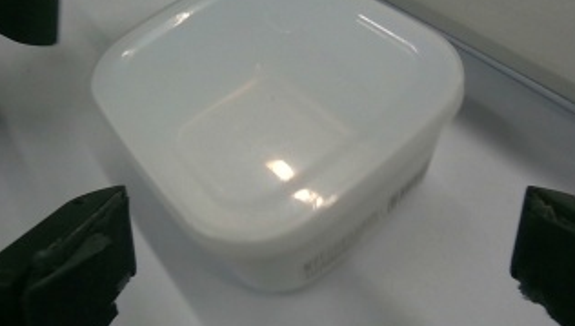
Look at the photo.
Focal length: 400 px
> Estimate the real-world distance between the surface at column 464, row 188 and the surface at column 468, row 155. No need to be exact. Reply in plain English.
Close to 0.02 m.
> Tell me how far into the scene the surface at column 359, row 226 sits, measured from the camera. No need to be exact. Reply in plain English.
About 0.18 m from the camera.
> Is the surface at column 191, row 30 less than 0.08 m out from the lens?
no
> Work out which of the surface at column 464, row 188 and the surface at column 464, row 4 is closer to the camera. Reply in plain English.
Should be the surface at column 464, row 188.
> How far into the scene is the surface at column 175, row 294, counting from the camera? No need to be exact. Reply in plain English.
It's roughly 0.17 m from the lens.
> What's the range from the camera to the surface at column 564, row 186? No need to be exact. Reply in plain English.
Approximately 0.18 m.
> Say the depth of the surface at column 468, row 155. No need to be exact. Reply in plain English.
I'd say 0.19 m.
